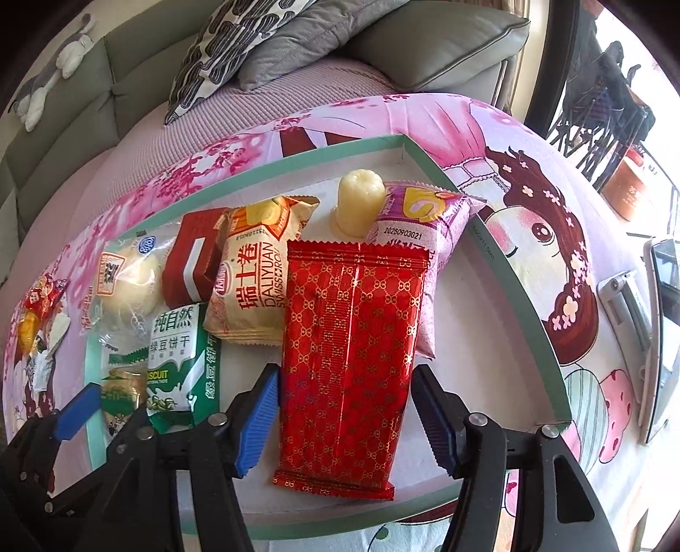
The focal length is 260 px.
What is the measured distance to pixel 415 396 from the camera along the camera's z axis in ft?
0.340

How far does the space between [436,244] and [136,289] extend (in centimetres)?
18.6

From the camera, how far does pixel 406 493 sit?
0.100 m

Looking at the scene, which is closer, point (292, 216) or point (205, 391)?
point (205, 391)

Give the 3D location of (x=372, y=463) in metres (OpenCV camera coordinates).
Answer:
(0.012, 0.072, 0.099)

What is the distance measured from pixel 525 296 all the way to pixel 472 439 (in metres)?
0.085

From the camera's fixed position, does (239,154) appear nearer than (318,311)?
No

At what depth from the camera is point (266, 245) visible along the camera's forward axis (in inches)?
4.88

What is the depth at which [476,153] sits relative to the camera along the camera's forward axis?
201 mm

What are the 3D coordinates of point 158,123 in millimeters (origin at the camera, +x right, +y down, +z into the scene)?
(-382, -362, 338)

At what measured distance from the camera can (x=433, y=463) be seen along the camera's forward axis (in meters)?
0.108

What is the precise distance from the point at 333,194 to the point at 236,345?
0.129m

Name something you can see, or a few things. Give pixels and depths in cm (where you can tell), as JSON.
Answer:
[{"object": "remote", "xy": [629, 318]}, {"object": "purple pack", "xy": [421, 221], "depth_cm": 11.7}, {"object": "red patterned packet", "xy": [349, 340], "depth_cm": 10.4}, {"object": "tray", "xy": [499, 272], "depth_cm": 13.0}, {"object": "Swiss roll pack", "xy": [255, 280], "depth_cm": 11.7}, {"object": "jelly cup", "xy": [359, 200], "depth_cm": 14.7}]

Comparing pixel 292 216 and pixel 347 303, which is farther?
pixel 292 216

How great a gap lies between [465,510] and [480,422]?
35 mm

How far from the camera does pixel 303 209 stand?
0.509 ft

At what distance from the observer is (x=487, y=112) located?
246 mm

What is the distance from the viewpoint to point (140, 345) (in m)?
0.129
